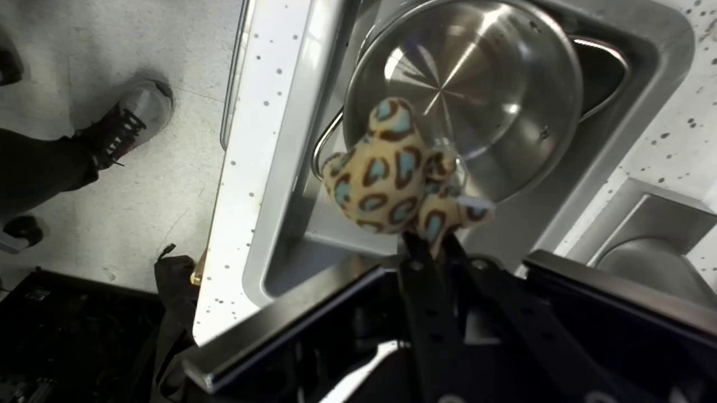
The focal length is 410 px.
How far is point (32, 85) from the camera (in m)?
0.773
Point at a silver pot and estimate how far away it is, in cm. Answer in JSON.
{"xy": [482, 37], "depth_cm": 20.2}
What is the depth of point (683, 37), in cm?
19.0
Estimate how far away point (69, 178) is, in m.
0.643
